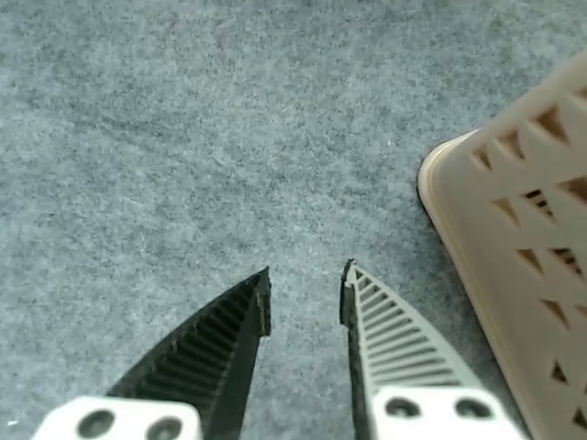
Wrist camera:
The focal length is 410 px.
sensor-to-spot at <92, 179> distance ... 0.166 meters.
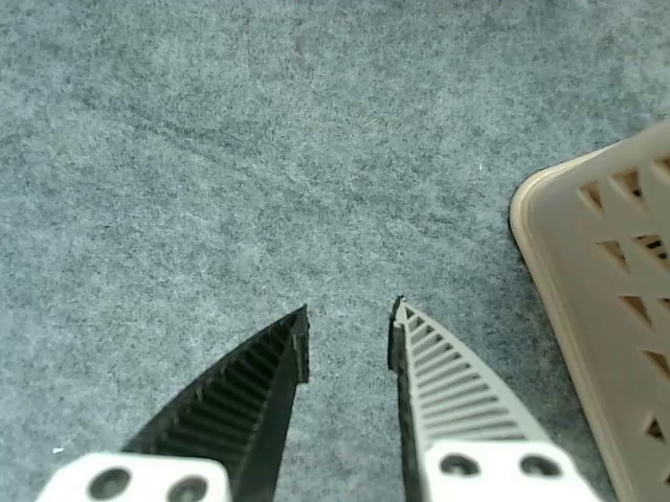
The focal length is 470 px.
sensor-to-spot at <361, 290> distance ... 0.171 meters.
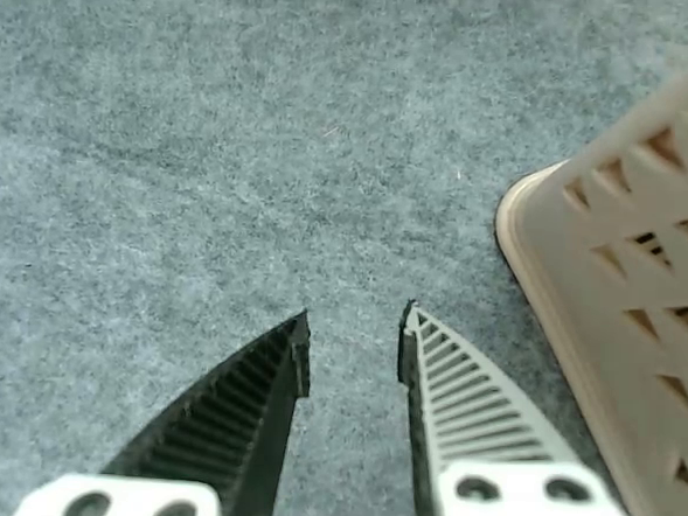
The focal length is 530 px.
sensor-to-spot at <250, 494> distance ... 0.087 meters.
